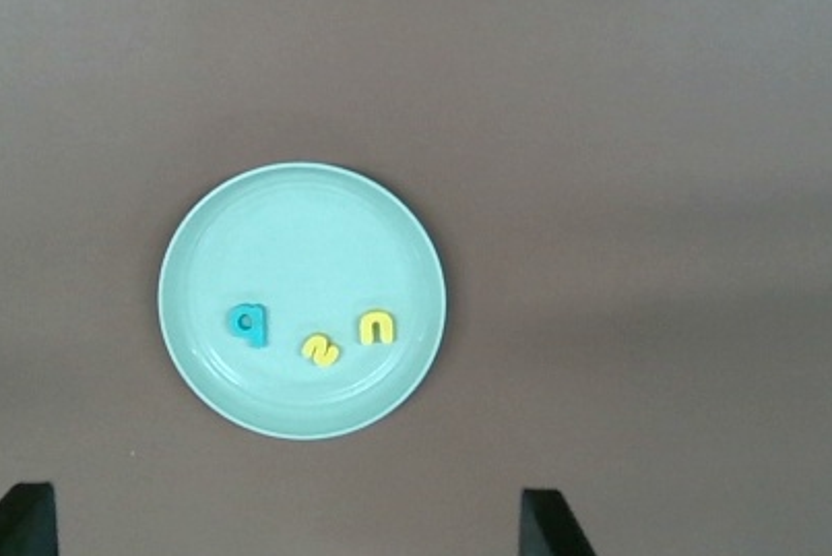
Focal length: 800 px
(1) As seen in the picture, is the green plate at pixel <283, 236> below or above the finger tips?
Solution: above
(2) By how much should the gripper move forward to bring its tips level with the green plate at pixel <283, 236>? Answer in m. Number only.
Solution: 0.399
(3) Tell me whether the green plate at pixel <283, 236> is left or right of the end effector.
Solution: left
